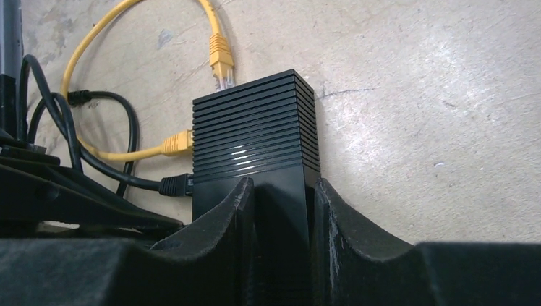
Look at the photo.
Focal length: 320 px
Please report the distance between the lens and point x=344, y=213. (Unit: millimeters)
112 millimeters
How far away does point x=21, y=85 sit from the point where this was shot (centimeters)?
33.9 centimeters
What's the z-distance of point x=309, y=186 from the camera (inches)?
5.7 inches
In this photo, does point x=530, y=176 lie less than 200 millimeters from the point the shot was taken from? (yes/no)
yes
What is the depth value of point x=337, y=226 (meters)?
0.100 meters
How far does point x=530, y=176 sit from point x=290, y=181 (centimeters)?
10.1 centimeters
